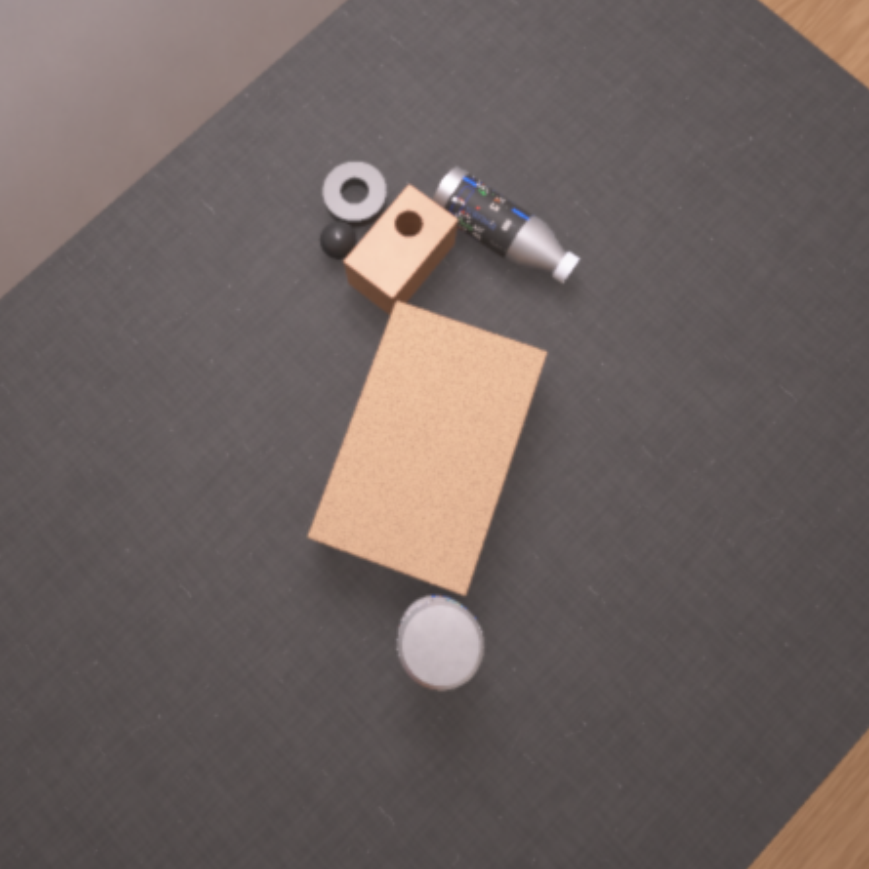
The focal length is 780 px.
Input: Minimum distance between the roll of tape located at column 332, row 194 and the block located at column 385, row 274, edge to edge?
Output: about 2 cm
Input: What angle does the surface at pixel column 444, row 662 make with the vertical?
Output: about 90 deg
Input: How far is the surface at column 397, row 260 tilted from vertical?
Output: about 90 deg
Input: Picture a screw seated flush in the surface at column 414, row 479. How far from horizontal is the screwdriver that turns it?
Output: about 90 deg
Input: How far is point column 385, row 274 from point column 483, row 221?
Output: about 12 cm
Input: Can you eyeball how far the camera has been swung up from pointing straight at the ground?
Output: about 9 deg
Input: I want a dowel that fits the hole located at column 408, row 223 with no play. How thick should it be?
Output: about 3 cm
